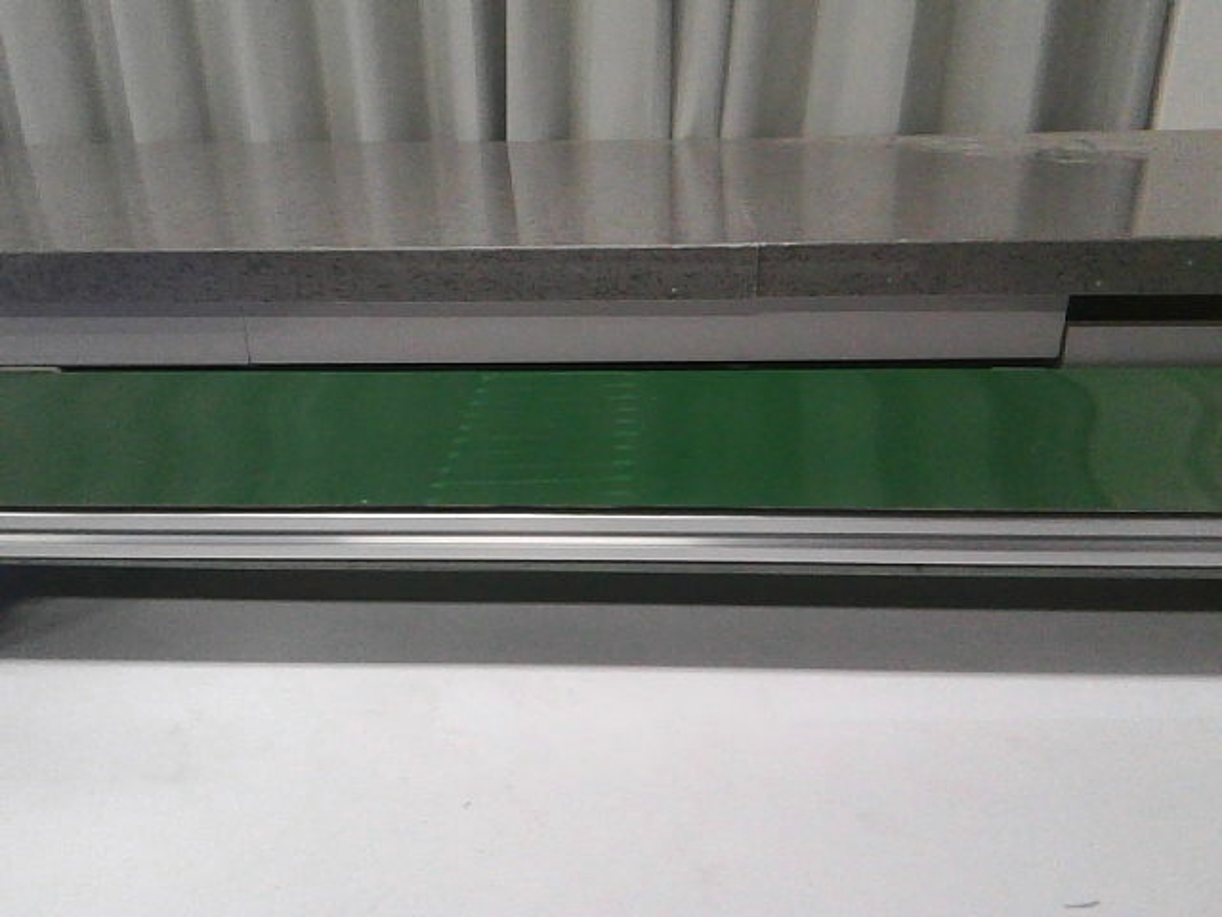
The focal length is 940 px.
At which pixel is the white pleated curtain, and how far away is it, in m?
(73, 71), 1.270 m
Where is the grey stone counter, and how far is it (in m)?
(1138, 214), 1.203 m
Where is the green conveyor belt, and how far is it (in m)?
(976, 440), 0.404 m
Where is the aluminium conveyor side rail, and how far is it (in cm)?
(482, 539), 36.7 cm
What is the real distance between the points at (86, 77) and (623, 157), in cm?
75.2
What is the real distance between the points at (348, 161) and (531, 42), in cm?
30.4
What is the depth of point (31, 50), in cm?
123.7
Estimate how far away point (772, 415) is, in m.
0.430
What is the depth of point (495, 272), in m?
0.655
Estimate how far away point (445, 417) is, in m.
0.438
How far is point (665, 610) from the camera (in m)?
0.412
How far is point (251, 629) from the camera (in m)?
0.406
